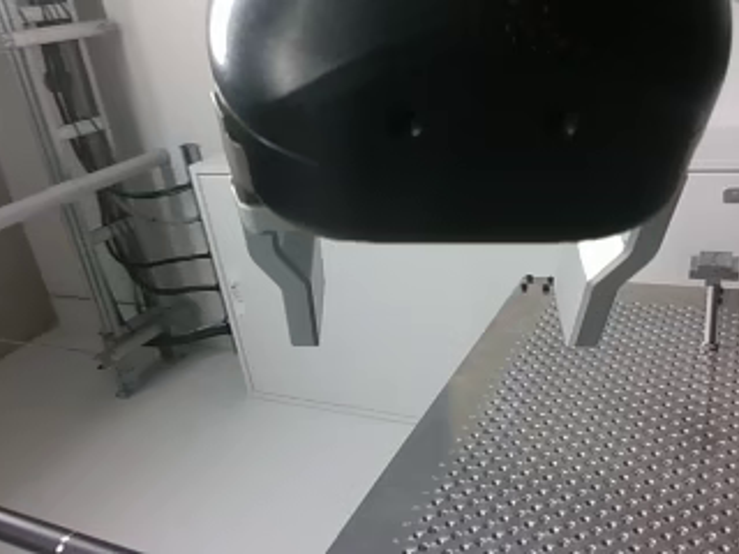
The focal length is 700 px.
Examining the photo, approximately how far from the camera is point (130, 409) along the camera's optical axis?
2.162 meters

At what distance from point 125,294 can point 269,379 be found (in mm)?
663

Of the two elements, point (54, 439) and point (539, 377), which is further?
point (54, 439)

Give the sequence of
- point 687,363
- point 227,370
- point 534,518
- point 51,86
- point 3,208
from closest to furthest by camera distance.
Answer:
point 534,518
point 687,363
point 3,208
point 51,86
point 227,370

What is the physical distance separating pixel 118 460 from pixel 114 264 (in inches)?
27.10

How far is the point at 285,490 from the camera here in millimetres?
1698

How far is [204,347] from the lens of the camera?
2480 mm

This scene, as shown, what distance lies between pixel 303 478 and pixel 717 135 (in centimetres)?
120.4

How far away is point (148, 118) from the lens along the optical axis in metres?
2.116

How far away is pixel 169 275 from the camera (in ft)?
7.713

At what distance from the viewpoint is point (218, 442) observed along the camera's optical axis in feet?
6.346

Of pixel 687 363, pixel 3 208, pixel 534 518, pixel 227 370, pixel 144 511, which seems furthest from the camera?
pixel 227 370

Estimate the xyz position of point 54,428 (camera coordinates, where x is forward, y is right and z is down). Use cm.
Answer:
(213.3, -94.6, 45.5)

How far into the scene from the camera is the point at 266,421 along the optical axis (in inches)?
78.29

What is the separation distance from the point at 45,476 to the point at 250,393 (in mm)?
586

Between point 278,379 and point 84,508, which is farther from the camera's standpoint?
point 278,379

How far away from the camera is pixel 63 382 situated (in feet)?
7.873

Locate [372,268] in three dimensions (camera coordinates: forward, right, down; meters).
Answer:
(1.705, 0.009, -0.020)

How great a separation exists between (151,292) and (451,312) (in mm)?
1130

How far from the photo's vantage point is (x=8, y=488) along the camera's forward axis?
6.180 ft

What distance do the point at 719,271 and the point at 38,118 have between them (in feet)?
6.132

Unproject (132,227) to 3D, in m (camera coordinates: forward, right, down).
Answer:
(2.289, -0.759, -0.159)

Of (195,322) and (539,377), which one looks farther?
(195,322)
